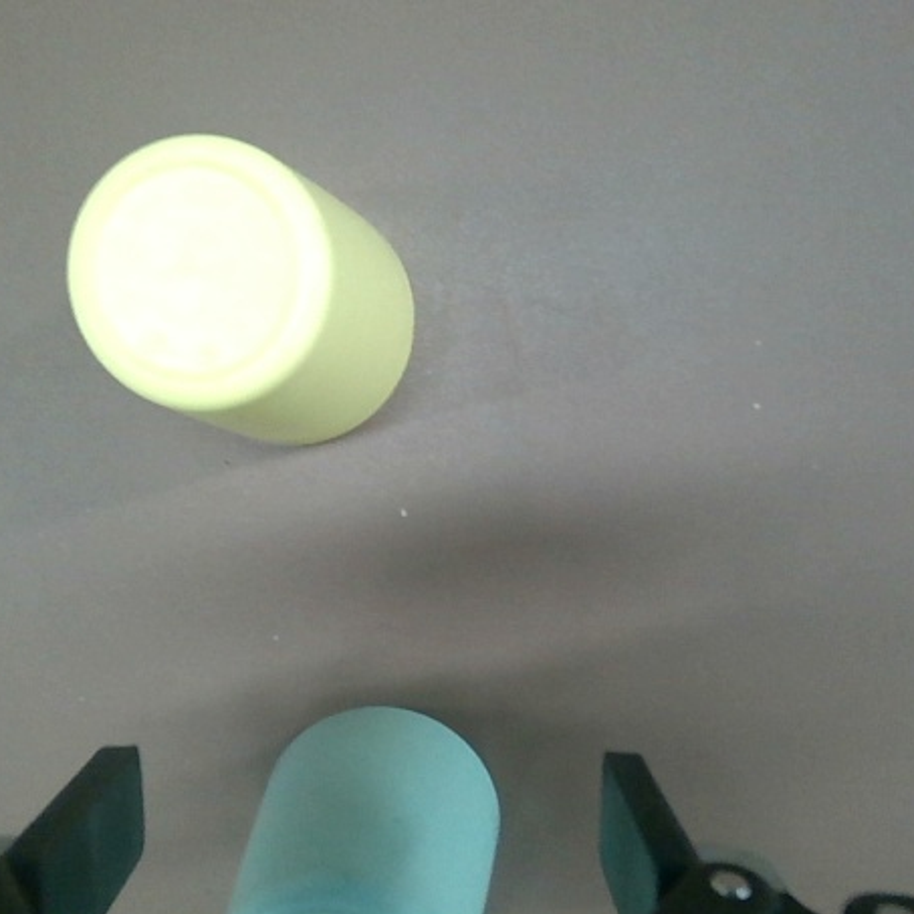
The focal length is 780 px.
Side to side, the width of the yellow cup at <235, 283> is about 55mm.
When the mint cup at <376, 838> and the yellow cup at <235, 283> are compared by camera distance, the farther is the mint cup.
